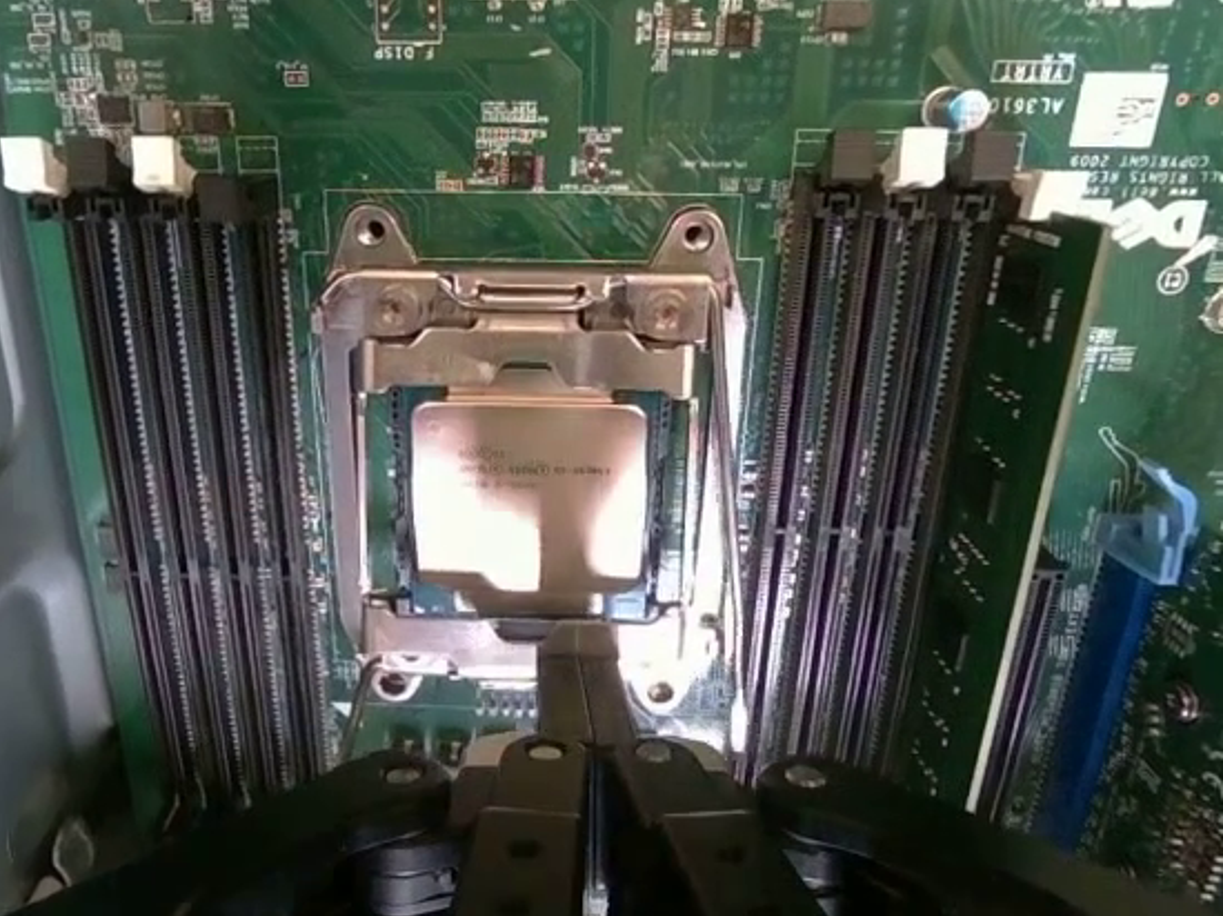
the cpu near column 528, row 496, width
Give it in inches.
1.7 inches

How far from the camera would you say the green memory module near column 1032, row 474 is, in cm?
13.2 centimeters

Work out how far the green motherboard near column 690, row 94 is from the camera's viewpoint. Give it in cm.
14.3 centimeters

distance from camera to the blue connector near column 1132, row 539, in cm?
15.9 centimeters

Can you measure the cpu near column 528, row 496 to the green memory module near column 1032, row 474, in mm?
82 millimeters

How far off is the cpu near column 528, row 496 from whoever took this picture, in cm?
16.0 centimeters

